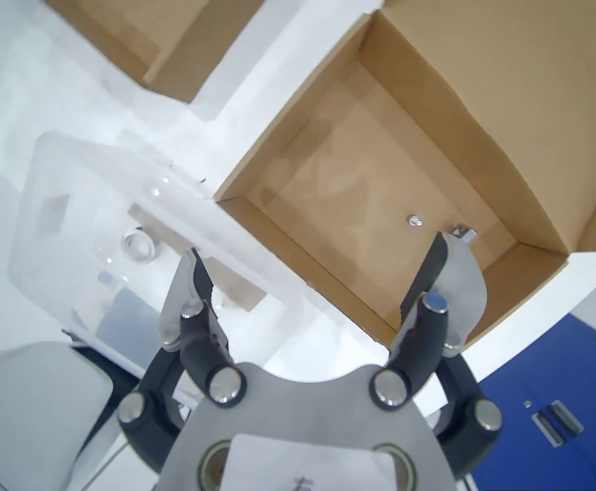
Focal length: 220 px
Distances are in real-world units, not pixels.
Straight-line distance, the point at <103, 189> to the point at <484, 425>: 41.4 centimeters.
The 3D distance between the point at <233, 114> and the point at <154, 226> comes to 18.4 centimeters.
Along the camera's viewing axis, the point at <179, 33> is 17.3 centimeters out.
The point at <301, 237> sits 28.5 centimeters from the camera.
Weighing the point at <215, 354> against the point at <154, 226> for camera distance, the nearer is the point at <215, 354>.
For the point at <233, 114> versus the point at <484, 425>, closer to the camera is the point at <484, 425>.
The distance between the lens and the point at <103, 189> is 28.0 centimeters.
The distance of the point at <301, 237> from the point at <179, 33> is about 23.2 centimeters.
